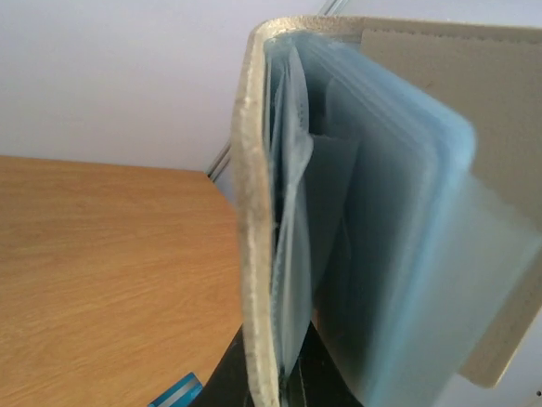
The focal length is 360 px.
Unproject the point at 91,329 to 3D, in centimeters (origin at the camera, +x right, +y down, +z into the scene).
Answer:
(-22.8, 16.0, 45.8)

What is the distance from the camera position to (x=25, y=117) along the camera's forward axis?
0.575m

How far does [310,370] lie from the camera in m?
0.065

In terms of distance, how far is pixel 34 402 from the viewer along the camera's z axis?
36.3 cm

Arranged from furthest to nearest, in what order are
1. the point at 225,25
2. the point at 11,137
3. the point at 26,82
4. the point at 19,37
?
the point at 225,25, the point at 11,137, the point at 26,82, the point at 19,37

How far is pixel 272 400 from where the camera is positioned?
0.204ft

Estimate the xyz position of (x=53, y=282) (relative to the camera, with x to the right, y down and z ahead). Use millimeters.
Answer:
(-286, 105, 475)

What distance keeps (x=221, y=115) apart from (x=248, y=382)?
86.7 centimetres

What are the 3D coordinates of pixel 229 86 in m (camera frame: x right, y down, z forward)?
(-0.094, -0.266, 0.834)

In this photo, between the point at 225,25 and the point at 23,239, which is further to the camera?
the point at 225,25

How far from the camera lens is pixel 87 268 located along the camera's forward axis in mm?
525

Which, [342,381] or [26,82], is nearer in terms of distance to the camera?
[342,381]

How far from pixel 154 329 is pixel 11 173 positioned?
0.336 metres

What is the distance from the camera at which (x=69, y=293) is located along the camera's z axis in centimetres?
47.7

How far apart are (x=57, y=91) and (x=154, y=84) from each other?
0.567 ft

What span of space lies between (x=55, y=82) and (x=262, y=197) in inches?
24.77

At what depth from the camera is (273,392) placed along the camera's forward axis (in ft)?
0.206

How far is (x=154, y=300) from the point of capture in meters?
0.557

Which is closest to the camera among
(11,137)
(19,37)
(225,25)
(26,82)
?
(19,37)

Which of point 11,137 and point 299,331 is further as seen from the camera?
point 11,137

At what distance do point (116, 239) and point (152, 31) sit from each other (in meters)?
0.355

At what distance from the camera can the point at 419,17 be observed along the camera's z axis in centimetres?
75.5

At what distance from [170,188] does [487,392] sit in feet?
2.591
